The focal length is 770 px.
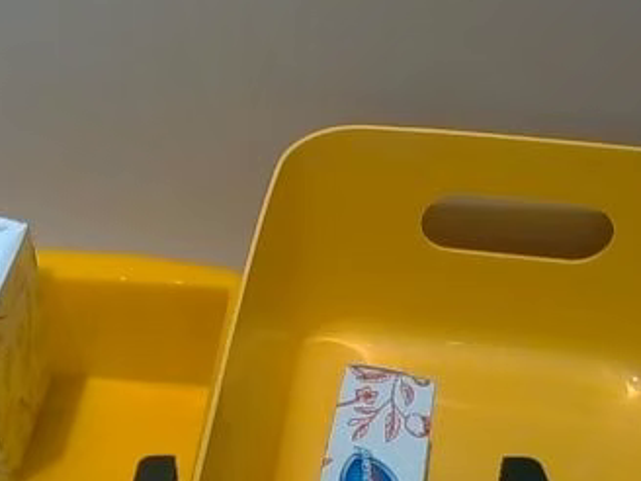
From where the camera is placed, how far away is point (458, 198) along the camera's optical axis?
13.32 inches

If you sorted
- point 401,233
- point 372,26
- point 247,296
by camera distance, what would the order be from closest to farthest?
point 247,296 < point 372,26 < point 401,233

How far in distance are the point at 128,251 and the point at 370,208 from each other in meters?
0.134

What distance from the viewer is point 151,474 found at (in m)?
0.153

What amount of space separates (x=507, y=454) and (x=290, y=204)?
0.149 metres

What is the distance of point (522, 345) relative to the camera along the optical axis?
373 millimetres

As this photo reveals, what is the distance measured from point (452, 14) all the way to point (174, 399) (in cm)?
20.0

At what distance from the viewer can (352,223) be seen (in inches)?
13.29

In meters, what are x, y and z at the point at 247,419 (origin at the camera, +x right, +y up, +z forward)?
(-0.026, -0.063, 0.263)

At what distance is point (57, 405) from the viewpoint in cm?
34.0

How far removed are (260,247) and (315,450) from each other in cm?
11.6

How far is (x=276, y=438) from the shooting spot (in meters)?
0.330

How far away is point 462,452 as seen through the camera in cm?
34.0

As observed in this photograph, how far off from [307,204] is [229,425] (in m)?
0.116

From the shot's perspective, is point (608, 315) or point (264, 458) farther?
point (608, 315)

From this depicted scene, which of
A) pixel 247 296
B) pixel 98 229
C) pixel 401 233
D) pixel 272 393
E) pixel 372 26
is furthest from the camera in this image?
pixel 98 229

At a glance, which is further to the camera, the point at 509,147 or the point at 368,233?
the point at 368,233

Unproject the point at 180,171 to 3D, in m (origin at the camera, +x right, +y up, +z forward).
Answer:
(-0.063, 0.031, 0.352)

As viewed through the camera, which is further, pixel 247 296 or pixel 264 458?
pixel 264 458

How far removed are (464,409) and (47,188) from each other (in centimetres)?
22.4

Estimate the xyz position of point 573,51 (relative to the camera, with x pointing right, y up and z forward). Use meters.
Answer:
(0.092, 0.068, 0.293)

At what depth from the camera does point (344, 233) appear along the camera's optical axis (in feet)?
1.120

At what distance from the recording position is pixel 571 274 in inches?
13.62
